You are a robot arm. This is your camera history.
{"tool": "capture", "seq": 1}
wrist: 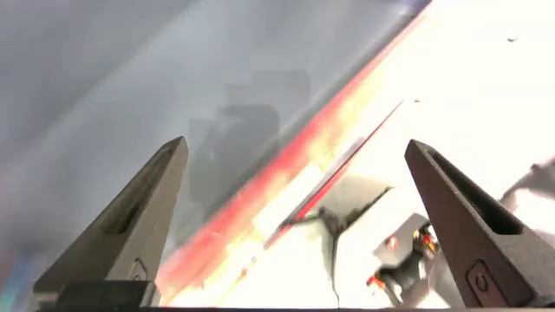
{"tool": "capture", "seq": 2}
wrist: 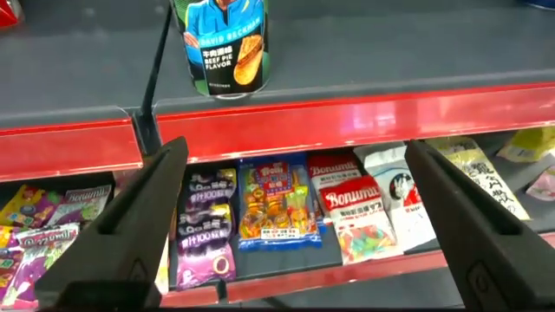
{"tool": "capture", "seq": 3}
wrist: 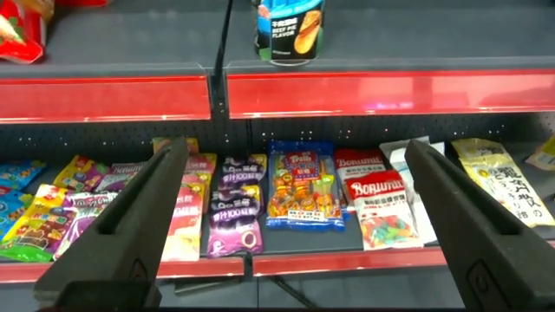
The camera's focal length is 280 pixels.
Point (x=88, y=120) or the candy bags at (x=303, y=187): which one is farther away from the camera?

The candy bags at (x=303, y=187).

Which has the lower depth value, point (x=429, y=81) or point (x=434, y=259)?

Point (x=429, y=81).

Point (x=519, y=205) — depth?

About 60.9 cm.

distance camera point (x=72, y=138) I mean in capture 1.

About 21.5 cm.

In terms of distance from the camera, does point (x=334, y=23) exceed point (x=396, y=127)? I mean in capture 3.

No.

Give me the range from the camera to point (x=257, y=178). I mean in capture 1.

About 19.7 cm.

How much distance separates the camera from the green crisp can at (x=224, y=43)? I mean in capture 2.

About 18.3 cm.

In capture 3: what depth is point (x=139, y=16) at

About 32.9 cm.

